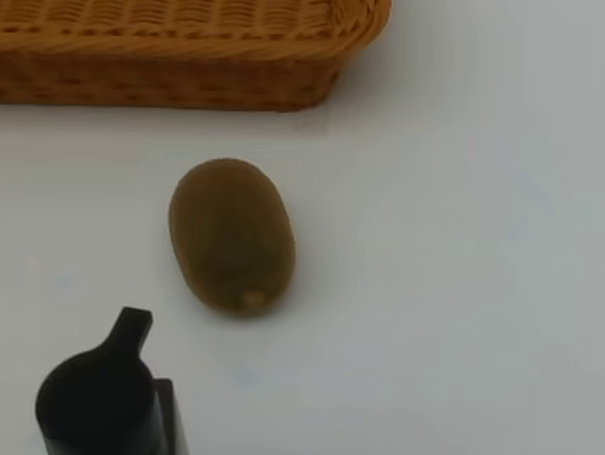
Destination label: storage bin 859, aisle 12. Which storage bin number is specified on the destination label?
The destination label specifies storage bin 859.
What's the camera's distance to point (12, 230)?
51.1 centimeters
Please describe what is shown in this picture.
A brown kiwi rests on a plain white surface, with part of a woven basket at the top left and a black gripper part at the bottom left.
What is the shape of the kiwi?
Oval, with rounded ends
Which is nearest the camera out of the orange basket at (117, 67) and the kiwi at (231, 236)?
the kiwi
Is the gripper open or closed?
It cannot be determined with certainty, as only part of the gripper is visible at the edge of the picture.
